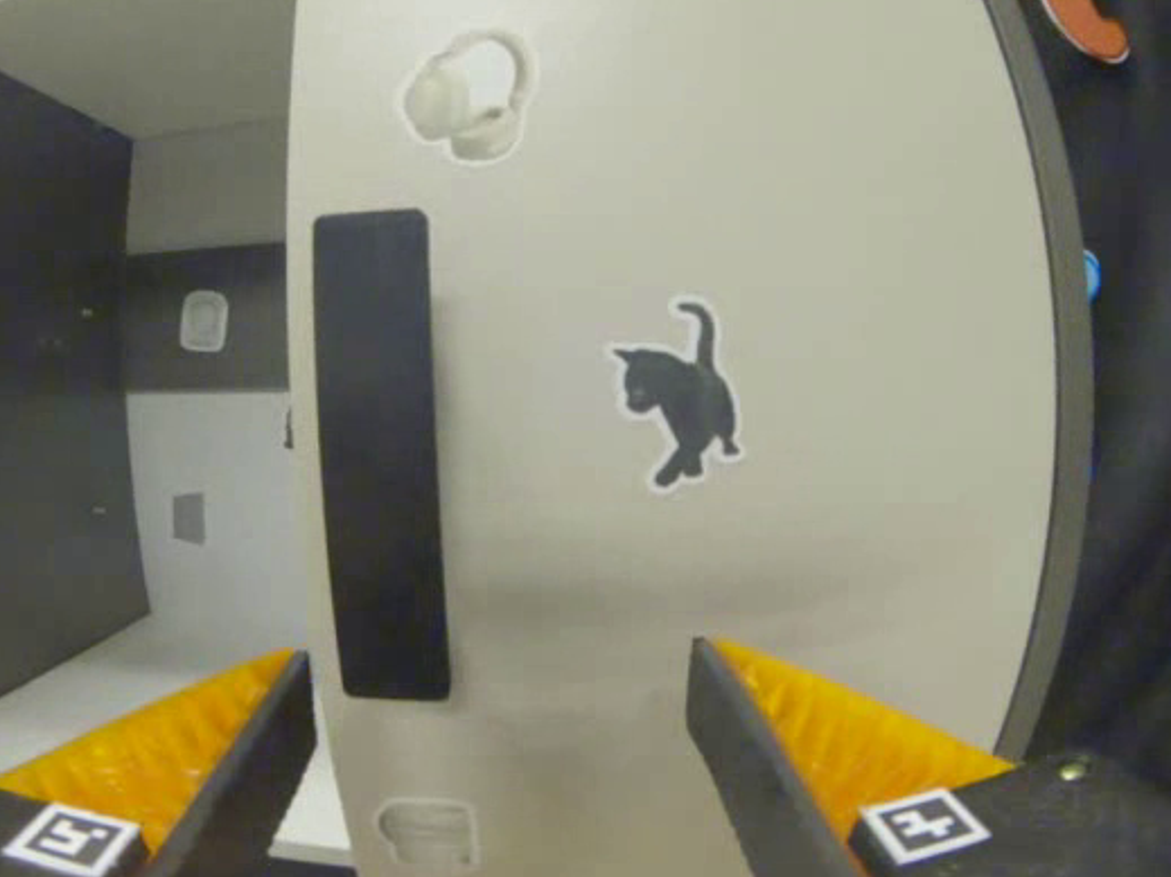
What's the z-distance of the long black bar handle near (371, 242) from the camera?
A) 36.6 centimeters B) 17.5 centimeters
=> B
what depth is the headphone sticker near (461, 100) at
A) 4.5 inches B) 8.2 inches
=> B
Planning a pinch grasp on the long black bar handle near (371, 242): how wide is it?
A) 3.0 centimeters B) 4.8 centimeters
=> A
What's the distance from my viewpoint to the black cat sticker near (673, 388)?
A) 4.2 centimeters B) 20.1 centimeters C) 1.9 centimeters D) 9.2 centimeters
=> B
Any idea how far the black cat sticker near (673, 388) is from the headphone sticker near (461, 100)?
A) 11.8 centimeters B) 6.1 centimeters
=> A
